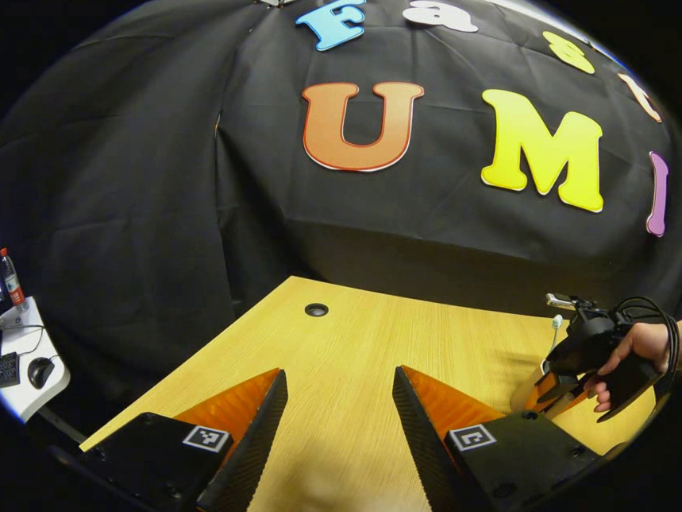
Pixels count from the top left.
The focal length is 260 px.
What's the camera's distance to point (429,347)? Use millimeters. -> 453 mm
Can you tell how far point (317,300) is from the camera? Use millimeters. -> 613 mm
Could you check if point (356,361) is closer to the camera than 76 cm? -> yep
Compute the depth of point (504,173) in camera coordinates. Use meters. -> 0.473 m
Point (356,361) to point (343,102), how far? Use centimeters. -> 68.1 cm
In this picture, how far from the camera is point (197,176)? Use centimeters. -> 58.3 cm
